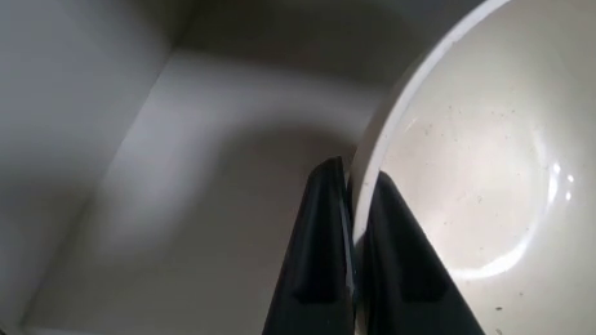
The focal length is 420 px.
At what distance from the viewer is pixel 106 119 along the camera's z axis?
26.0 cm

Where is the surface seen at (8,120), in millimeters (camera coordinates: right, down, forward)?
(-118, -19, 179)

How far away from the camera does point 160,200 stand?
0.252 metres

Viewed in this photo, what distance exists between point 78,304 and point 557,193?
0.752ft

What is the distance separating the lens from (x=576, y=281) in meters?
0.155

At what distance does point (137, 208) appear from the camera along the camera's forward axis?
248mm

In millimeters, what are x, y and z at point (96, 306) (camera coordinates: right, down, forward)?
(-102, 71, 214)

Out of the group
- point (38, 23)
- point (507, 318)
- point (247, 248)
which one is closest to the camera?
point (507, 318)

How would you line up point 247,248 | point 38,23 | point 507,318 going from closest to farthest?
1. point 507,318
2. point 38,23
3. point 247,248

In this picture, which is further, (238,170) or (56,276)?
(238,170)

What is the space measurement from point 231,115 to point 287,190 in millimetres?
74

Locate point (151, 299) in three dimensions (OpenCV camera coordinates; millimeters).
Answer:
(-76, 69, 219)

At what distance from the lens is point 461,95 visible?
0.486ft

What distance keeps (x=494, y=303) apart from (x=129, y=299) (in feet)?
0.573

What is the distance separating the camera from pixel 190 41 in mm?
342

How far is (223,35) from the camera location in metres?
0.351

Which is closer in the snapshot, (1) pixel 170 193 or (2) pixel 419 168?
(2) pixel 419 168

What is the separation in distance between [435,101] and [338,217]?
75 millimetres

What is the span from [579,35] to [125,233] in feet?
0.745

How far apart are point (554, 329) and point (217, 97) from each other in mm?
250

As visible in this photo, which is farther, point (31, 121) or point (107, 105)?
point (107, 105)

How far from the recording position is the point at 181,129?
290 mm

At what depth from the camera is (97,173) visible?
0.843ft
